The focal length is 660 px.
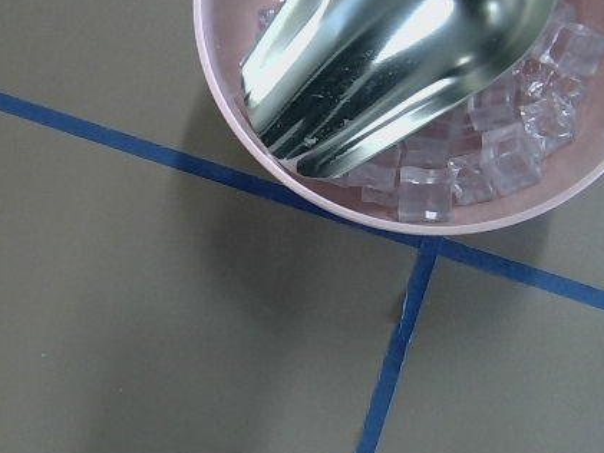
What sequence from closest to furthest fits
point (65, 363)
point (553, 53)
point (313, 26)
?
point (313, 26)
point (553, 53)
point (65, 363)

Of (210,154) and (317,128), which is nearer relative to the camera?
(317,128)

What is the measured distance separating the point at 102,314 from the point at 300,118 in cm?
15.2

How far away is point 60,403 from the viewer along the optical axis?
34.6 cm

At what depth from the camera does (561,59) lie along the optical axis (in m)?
0.325

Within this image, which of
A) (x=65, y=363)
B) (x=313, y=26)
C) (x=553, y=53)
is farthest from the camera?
(x=65, y=363)

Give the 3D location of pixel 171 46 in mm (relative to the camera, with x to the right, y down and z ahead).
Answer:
(-74, -103, 378)

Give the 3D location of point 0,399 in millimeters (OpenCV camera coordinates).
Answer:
(-161, 93, 346)

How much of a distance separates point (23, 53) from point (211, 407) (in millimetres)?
226

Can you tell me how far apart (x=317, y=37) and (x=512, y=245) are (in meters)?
0.156

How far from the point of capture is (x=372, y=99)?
0.303 meters

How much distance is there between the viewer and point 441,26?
297 mm

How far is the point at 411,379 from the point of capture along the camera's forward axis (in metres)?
0.353

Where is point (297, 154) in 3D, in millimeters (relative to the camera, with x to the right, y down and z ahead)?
(-2, -33, 307)

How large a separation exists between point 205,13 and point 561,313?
0.783 ft

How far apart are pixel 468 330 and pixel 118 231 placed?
19.7cm

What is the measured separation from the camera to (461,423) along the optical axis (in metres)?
0.350

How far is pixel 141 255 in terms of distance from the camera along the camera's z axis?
0.359m

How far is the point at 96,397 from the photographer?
347 millimetres

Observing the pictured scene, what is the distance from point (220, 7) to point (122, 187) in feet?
0.380

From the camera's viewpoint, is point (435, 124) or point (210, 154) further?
point (210, 154)

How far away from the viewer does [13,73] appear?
37.3 cm
